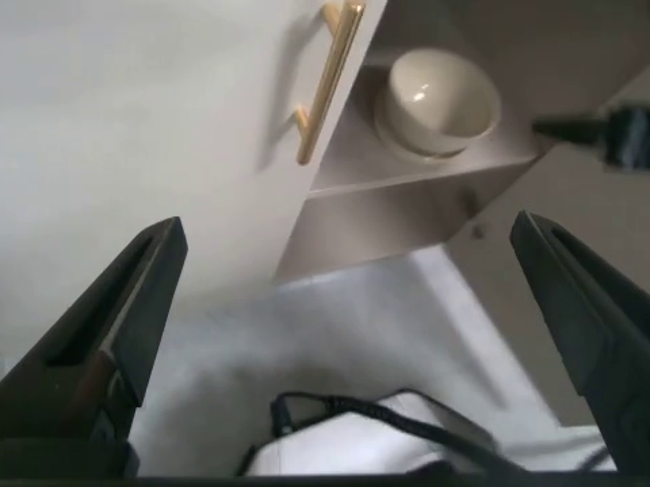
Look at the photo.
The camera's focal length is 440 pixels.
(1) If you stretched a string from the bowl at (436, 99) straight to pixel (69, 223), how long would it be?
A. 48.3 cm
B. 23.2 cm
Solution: A
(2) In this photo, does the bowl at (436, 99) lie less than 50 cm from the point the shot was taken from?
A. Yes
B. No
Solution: B
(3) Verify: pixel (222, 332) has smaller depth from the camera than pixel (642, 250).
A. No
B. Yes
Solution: A
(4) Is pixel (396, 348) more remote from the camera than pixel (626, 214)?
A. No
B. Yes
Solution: B
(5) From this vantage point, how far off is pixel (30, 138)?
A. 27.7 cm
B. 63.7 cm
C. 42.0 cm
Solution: A
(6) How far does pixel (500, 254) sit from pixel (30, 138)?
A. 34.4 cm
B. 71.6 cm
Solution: B
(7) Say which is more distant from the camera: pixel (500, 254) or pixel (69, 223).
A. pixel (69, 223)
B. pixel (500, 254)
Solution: B
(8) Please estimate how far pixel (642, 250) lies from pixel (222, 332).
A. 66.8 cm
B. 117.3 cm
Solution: A
